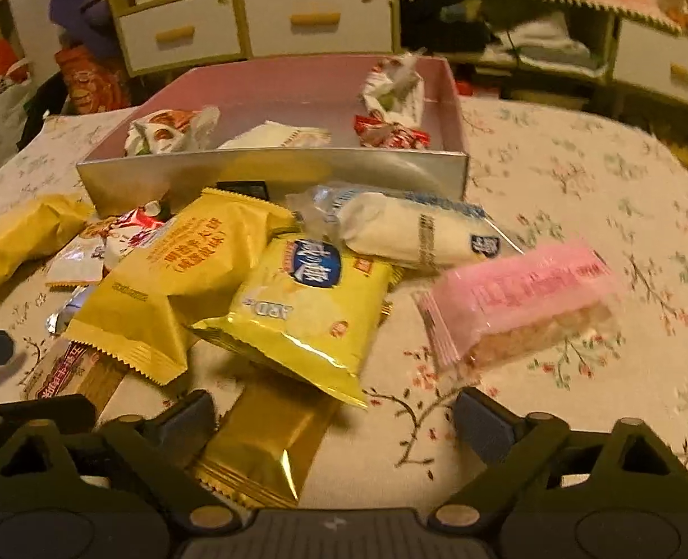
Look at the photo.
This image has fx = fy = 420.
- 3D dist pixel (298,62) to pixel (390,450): 35.0 centimeters
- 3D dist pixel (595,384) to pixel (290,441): 13.1 centimeters
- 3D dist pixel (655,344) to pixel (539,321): 8.0 centimeters
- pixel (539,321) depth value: 15.6 centimeters
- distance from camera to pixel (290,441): 13.4 centimeters
